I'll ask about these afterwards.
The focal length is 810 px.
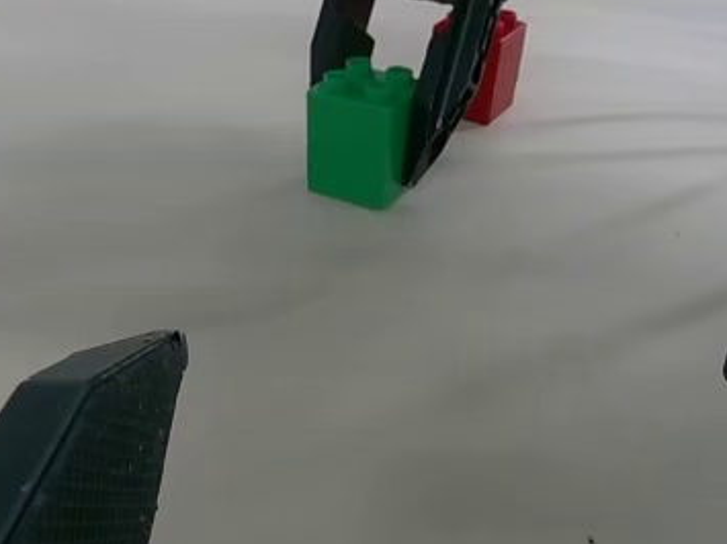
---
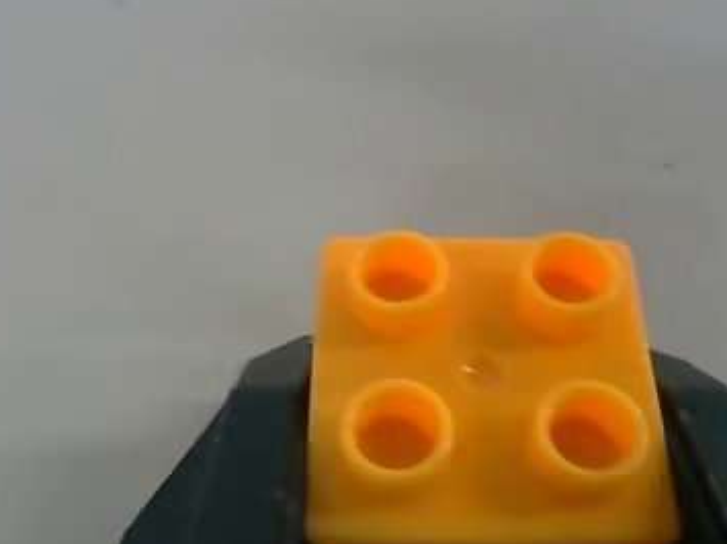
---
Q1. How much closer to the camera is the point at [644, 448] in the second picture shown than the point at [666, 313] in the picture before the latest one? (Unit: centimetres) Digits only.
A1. 17.5

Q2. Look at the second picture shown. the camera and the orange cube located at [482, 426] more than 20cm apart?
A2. No.

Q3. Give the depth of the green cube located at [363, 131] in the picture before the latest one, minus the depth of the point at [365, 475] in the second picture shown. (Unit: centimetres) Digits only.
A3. 20.6

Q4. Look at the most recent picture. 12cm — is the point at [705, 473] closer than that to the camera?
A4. Yes.

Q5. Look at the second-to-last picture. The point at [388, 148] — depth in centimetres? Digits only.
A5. 27.2

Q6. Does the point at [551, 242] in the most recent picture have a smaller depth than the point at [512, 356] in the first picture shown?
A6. Yes.

